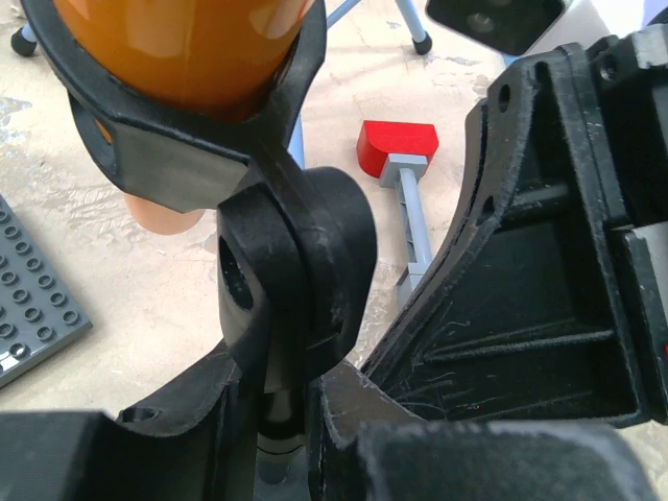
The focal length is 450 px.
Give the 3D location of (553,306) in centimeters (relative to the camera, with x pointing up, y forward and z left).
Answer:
(-1.4, 11.4, -5.4)

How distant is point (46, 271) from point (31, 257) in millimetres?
13

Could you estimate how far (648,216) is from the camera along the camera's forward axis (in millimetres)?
115

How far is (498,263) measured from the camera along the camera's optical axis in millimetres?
115

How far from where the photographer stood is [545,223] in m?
0.118

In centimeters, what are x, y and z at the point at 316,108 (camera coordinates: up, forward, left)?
(13.8, 43.4, 1.7)

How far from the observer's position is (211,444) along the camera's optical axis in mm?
59

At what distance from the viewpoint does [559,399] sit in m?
0.109

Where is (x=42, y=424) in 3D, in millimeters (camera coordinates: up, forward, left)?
(-13, 32, 22)

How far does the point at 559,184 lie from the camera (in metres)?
0.116

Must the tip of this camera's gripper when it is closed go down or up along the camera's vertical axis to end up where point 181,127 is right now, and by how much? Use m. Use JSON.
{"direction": "up", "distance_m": 0.048}

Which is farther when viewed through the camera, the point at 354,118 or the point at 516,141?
the point at 354,118

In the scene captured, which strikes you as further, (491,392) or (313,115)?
(313,115)

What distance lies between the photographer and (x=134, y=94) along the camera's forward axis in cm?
7.8

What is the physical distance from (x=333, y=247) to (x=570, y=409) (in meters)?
0.076

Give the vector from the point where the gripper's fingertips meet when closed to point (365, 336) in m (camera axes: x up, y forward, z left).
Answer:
(-0.034, 0.163, -0.039)

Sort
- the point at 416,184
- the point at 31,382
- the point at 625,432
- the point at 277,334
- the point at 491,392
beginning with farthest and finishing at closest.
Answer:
the point at 416,184 > the point at 625,432 > the point at 31,382 > the point at 491,392 > the point at 277,334

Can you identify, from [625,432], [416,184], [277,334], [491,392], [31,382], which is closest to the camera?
[277,334]

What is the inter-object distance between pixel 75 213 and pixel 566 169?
32.9cm

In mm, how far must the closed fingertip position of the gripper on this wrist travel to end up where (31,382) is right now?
205

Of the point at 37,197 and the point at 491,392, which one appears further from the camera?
the point at 37,197

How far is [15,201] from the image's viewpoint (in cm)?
32.2

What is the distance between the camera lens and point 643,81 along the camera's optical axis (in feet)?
0.358

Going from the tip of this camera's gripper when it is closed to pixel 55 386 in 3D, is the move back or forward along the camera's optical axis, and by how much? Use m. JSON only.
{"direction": "forward", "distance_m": 0.111}

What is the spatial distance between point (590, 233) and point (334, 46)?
0.448 meters

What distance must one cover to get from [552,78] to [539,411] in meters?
0.082
